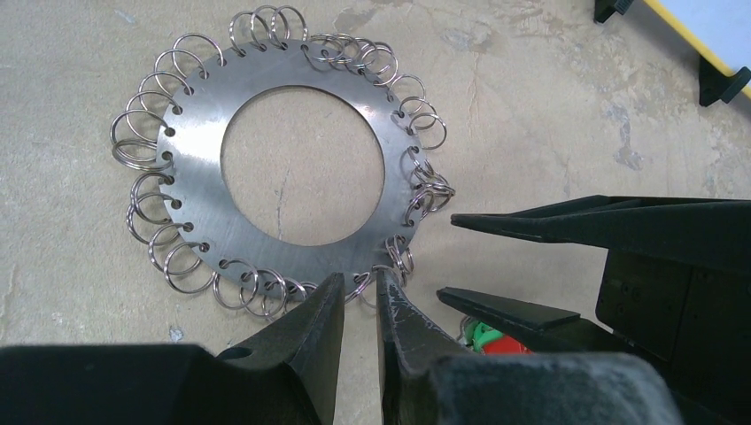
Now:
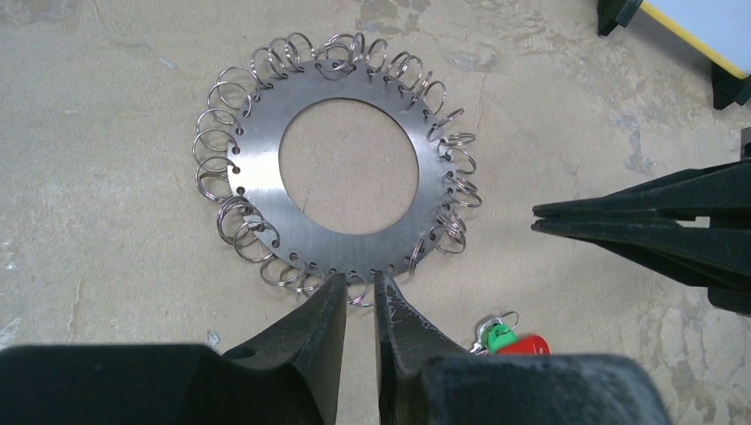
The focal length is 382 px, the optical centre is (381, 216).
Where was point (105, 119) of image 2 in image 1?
[47, 77]
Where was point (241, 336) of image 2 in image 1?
[207, 331]
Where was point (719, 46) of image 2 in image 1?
[711, 41]
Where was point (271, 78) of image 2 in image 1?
[249, 44]
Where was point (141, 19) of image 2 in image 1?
out of view
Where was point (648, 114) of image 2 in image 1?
[638, 107]
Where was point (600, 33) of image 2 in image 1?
[596, 19]
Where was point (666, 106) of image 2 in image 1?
[655, 100]
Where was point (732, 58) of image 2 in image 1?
[721, 55]
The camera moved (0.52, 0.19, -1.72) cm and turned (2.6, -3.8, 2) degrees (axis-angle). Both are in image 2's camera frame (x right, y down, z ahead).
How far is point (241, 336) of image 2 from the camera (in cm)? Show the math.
Match in image 1: (207, 331)
Lens distortion: small
With the camera's turn undone = (207, 331) rotated by (-2.6, 3.8, -2) degrees = (239, 352)
Shift in y = 352 - 336 = 16 px
Pixels from centre = 352 - 216 = 136 px
Depth = (focal length × move down - pixels from centre × move ahead) / shift = (382 × 0.19 - 136 × (-1.72)) / 16 = (72.58 - (-233.92)) / 16 = 306.5 / 16 = 19.2 cm
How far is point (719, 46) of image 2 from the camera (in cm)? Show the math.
Match in image 1: (711, 41)
Lens distortion: small
With the camera's turn undone = (711, 41) rotated by (-2.6, 3.8, -2) degrees = (744, 39)
Shift in x = 744 - 719 = 25 px
Pixels from centre = 744 - 381 = 363 px
Depth = (focal length × move right - pixels from centre × move ahead) / shift = (382 × 0.52 - 363 × (-1.72)) / 25 = (198.64 - (-624.36)) / 25 = 823 / 25 = 32.9 cm
